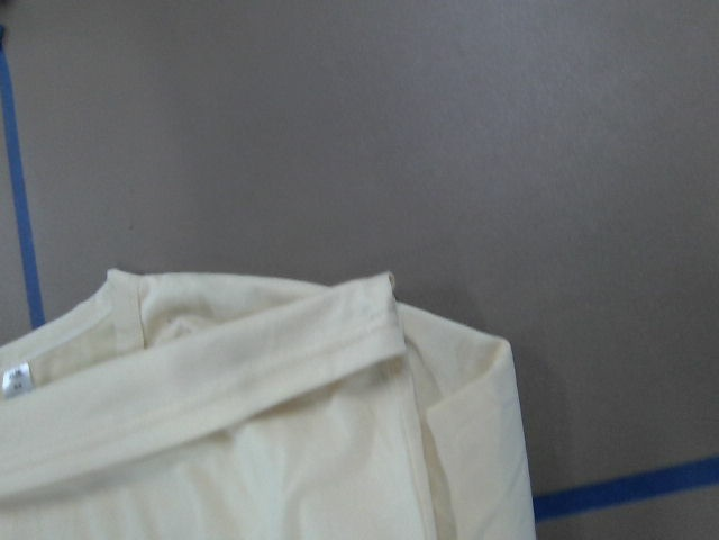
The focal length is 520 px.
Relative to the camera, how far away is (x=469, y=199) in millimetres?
236

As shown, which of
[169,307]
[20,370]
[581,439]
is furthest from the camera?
[20,370]

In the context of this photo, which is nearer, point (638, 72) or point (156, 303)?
point (638, 72)

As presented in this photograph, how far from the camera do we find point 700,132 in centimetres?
21.2

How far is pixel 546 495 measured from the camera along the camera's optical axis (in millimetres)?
211

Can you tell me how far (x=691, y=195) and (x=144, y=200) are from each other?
26.8 cm

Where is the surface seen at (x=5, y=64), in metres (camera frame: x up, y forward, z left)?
(0.134, 0.339, 0.234)

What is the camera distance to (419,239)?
0.24 m

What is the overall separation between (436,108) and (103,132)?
19.7 centimetres

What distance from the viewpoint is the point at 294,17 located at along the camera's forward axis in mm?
278

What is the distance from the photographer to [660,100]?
8.60 inches

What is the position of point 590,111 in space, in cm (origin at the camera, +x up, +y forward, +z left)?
(6.8, 22.6, -10.0)

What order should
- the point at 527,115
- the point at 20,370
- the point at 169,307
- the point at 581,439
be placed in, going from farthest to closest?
the point at 20,370
the point at 169,307
the point at 527,115
the point at 581,439

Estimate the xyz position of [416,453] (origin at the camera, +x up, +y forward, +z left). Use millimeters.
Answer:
(-79, 221, -24)

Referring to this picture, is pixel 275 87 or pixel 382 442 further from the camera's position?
pixel 275 87

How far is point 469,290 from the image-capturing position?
0.23 meters

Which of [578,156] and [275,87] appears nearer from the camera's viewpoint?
[578,156]

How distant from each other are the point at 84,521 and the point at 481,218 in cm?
25.2

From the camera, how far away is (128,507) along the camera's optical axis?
26.2 cm

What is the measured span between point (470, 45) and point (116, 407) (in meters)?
0.25

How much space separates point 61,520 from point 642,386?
0.953 feet

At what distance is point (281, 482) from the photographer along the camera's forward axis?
23.9 cm

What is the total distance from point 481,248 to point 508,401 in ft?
0.22
